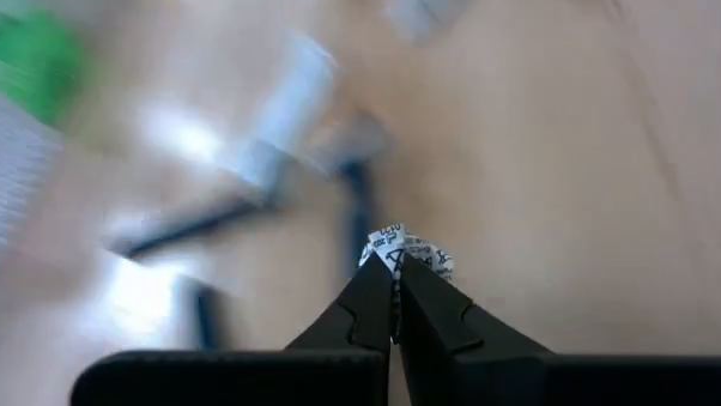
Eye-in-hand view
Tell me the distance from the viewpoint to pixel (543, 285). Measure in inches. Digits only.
4.7

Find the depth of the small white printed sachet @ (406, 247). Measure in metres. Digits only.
0.105

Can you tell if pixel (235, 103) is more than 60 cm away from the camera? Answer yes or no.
no

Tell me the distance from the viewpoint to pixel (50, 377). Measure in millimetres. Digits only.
191

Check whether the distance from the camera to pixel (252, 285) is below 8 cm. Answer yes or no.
no

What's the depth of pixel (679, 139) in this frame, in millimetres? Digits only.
124

